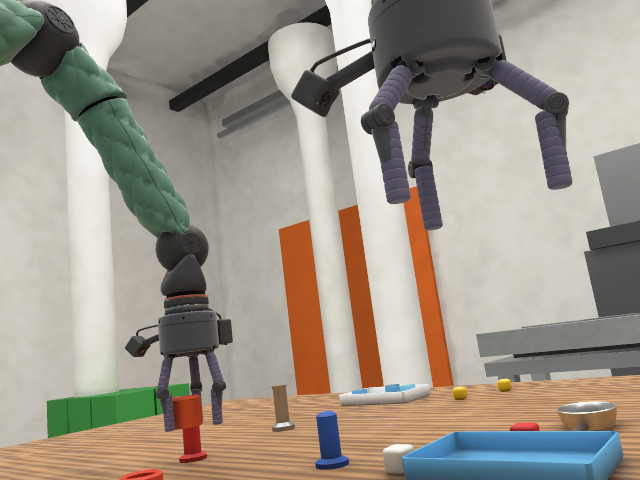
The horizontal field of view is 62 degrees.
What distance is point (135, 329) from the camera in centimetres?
813.4

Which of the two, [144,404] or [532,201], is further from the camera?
[532,201]

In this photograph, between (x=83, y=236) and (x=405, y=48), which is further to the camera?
(x=83, y=236)

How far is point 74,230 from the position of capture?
5223 millimetres

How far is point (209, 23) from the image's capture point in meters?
7.981

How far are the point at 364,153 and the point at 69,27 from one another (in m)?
3.988

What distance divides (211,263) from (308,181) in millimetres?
3342

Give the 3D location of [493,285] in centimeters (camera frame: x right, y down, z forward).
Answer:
(217.2, 57.0, 665.0)

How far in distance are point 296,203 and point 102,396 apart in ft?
16.234

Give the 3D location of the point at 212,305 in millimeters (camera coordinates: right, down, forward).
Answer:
(-1907, 1162, 9424)

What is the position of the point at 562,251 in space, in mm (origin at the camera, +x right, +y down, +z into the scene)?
(2823, 134, 6183)

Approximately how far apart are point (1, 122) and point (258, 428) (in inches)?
304.06

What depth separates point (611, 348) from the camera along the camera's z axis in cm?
302.9

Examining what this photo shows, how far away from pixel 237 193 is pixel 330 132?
88.27 inches

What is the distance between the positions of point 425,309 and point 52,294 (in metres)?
5.068

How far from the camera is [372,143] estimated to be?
4610mm

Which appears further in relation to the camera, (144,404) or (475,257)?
(475,257)

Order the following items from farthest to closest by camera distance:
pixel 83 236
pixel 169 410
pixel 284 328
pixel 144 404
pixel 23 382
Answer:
pixel 284 328
pixel 23 382
pixel 83 236
pixel 144 404
pixel 169 410

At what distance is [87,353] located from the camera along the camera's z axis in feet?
16.324

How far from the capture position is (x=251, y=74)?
9584mm

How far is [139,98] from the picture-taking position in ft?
30.052

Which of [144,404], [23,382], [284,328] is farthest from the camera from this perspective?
[284,328]

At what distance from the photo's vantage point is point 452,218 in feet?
23.157
